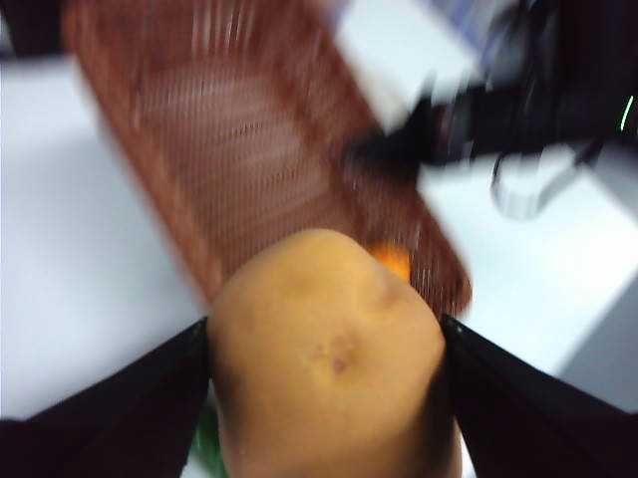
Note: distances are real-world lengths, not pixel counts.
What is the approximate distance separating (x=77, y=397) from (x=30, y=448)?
1.07 inches

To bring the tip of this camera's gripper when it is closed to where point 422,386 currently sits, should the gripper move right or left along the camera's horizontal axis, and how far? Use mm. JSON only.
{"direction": "right", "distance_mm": 21}

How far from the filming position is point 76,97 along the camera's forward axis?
45.4cm

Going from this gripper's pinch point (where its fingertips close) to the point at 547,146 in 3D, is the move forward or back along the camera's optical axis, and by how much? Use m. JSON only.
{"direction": "forward", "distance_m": 0.166}

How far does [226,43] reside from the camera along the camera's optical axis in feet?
1.318

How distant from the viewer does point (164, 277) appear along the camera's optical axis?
0.399m

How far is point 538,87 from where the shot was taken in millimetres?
288

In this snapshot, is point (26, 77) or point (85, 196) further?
point (26, 77)

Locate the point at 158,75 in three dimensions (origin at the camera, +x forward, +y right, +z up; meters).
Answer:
(0.369, -0.137, 0.134)

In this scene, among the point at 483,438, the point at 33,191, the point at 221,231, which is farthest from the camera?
the point at 33,191

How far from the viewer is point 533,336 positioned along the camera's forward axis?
551mm

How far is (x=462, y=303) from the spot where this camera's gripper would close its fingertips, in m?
0.274

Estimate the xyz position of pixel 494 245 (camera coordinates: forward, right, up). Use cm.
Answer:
(60.8, 22.5, -0.8)

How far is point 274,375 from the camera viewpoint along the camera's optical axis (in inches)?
3.78

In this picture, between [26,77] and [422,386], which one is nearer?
[422,386]

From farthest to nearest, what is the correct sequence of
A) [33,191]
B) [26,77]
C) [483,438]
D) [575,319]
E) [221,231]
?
[575,319] → [26,77] → [33,191] → [221,231] → [483,438]

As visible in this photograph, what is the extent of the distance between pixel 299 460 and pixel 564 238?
69.0 cm

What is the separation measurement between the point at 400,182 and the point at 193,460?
0.862 feet

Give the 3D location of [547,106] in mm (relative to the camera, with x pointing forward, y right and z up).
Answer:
(289, 140, 85)

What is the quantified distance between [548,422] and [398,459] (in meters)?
0.033

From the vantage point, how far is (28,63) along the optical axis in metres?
0.450

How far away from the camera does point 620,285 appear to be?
67.6 centimetres

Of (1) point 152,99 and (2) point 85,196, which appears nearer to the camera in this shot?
(1) point 152,99

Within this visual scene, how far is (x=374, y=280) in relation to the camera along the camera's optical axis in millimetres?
111

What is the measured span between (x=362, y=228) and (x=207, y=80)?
0.613 ft

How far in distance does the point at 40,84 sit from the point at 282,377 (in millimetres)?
478

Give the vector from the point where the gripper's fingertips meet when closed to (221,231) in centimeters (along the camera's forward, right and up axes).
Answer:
(21.0, -7.9, 3.3)
